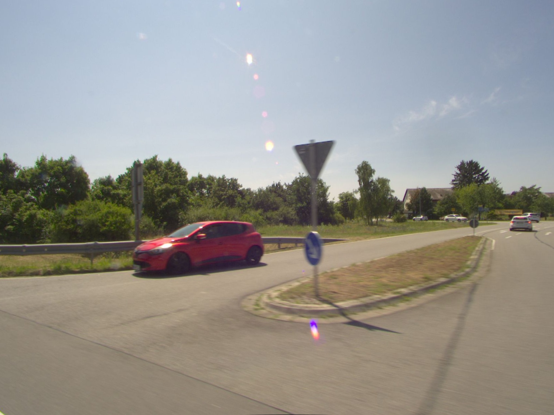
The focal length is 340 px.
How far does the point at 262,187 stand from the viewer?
59.9 meters

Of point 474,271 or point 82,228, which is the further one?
point 82,228

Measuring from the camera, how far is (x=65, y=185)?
37906 millimetres

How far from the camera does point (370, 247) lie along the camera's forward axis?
16.9m

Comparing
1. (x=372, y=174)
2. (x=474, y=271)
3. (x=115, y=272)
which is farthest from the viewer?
(x=372, y=174)

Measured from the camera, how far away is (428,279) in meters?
7.61

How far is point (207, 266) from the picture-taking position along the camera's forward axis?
10697mm

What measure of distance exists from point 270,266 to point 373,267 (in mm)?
3257

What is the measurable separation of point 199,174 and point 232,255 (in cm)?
5952

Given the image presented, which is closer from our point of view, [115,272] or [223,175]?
[115,272]

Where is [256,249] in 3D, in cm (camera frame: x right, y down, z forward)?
(-66, 130, 1086)

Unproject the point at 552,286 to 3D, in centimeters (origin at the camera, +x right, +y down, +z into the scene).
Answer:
(630, 174, 754)

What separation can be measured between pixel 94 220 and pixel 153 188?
10204 mm

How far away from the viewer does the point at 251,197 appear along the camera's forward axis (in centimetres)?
5983

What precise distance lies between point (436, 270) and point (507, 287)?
1.66m

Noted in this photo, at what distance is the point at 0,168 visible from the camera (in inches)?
1352

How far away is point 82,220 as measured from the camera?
28.8 m

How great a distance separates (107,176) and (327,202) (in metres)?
33.8

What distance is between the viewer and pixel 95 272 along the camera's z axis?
33.5 ft

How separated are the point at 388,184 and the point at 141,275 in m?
50.8

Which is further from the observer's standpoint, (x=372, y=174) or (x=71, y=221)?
(x=372, y=174)

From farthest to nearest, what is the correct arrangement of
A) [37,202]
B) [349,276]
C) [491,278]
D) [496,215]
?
[496,215], [37,202], [491,278], [349,276]

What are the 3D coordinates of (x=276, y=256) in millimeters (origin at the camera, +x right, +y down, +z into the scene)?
(-23, 1859, 13402)
